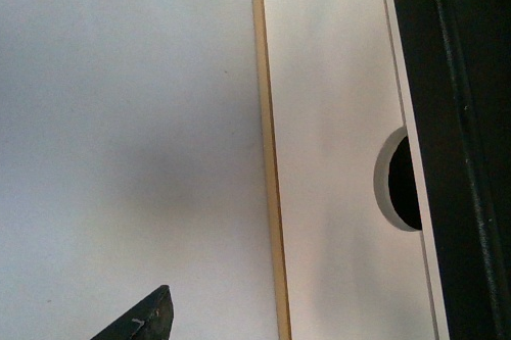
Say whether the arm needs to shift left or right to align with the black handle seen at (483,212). It's right for the black handle seen at (483,212).
